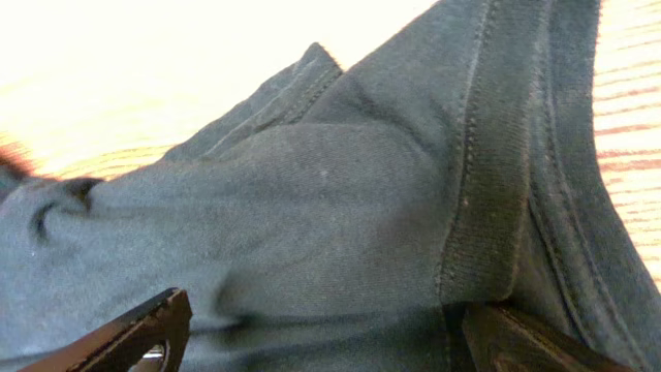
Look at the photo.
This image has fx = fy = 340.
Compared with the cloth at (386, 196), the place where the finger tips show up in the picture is lower.
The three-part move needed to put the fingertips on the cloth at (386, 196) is 1 inch to the right, 1 inch up and 1 inch forward.
